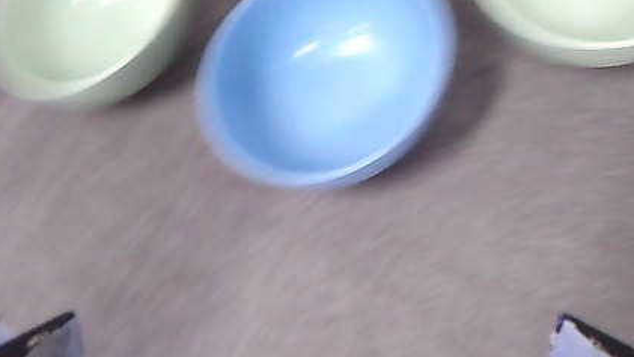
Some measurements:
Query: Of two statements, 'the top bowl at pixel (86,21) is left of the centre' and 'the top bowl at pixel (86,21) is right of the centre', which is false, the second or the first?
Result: The second.
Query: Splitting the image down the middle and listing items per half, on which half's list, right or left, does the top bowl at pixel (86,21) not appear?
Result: Right.
